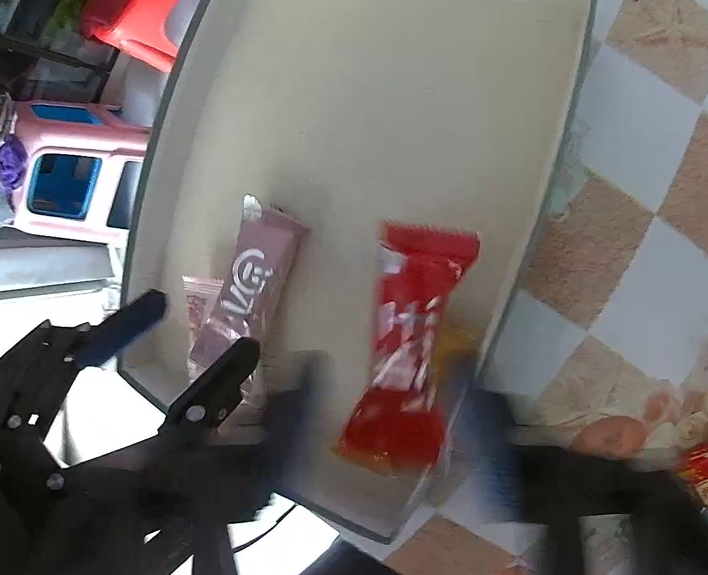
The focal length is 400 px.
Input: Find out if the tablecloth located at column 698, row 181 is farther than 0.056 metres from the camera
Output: Yes.
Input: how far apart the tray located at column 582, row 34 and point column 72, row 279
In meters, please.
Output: About 1.254 metres.
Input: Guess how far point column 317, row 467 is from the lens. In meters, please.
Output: About 0.214 metres.
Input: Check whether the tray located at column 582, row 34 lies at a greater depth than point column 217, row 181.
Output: No.
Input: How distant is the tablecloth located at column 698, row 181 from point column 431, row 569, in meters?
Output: About 0.269 metres.
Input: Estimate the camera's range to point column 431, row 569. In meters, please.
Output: About 0.203 metres.
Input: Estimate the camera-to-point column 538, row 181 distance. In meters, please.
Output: About 0.156 metres.
